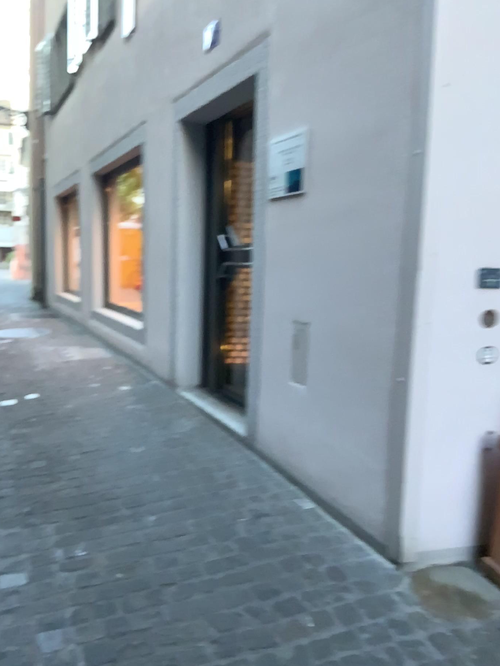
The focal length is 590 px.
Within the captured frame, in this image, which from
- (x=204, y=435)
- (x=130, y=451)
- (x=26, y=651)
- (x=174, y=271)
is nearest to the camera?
(x=26, y=651)

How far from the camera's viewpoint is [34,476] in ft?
9.91

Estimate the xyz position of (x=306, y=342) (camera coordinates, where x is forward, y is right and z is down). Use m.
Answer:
(2.85, 0.27, 0.05)

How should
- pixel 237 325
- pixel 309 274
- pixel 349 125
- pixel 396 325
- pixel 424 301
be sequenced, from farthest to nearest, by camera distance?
pixel 237 325
pixel 309 274
pixel 349 125
pixel 396 325
pixel 424 301

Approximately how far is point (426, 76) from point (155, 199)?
3.20 metres

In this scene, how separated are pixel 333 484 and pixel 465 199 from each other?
1339 millimetres

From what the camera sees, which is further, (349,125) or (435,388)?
(349,125)

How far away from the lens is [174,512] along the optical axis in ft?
8.65

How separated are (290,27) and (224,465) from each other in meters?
2.27

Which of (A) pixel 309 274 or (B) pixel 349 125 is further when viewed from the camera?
(A) pixel 309 274

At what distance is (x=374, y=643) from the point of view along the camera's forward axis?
1833 millimetres

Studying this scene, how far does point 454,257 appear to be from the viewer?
2.14 metres

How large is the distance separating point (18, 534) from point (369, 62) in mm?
2393

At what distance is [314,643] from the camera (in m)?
1.82

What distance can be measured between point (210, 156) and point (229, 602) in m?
3.25

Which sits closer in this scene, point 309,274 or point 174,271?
point 309,274

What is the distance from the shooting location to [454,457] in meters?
2.24

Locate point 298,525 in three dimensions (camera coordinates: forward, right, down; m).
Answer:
(2.54, 0.21, 0.83)

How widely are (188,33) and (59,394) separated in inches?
112

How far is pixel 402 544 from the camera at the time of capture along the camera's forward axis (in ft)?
7.42

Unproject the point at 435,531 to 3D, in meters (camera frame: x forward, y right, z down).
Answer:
(2.26, 0.71, 0.76)

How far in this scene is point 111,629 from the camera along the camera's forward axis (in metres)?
1.88

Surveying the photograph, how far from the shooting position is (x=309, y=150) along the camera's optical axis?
9.15 ft
